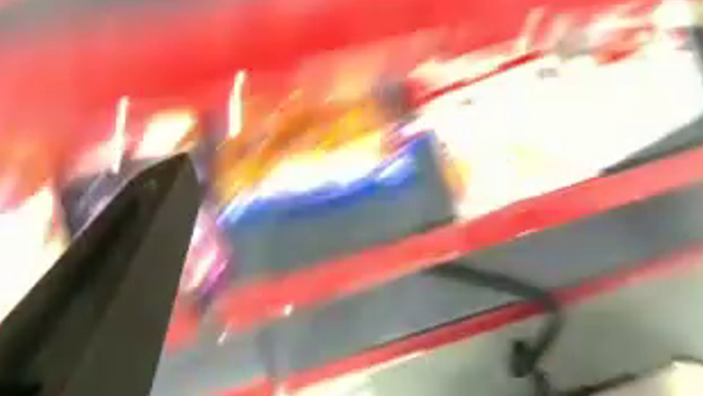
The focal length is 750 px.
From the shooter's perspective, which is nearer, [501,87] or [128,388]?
[128,388]

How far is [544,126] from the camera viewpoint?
0.66 metres

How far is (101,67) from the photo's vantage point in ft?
0.83

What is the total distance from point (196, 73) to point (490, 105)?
438mm

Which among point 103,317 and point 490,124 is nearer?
point 103,317

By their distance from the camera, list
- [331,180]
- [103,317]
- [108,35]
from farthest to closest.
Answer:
[331,180]
[108,35]
[103,317]

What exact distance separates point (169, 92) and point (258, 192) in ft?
1.20

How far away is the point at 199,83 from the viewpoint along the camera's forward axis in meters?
0.27

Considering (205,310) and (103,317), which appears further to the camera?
(205,310)

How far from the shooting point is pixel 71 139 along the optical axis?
0.888ft

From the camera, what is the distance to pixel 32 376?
3.42 inches

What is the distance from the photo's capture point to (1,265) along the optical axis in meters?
0.65

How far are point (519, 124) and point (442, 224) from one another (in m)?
0.11

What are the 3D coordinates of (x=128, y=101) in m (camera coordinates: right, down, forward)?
(-0.074, -0.032, 0.265)

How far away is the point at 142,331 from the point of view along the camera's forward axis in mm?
109

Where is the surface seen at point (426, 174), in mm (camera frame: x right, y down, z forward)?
(67, -20, 653)

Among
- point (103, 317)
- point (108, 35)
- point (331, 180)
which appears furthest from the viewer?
point (331, 180)

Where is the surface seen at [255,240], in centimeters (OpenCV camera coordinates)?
(-7.8, 3.6, 63.9)

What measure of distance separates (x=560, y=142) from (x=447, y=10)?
42.4 cm

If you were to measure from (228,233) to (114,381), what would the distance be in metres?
0.55

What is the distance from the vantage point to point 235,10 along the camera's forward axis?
0.25 m

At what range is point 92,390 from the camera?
0.301ft

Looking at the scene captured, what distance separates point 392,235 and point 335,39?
392 millimetres
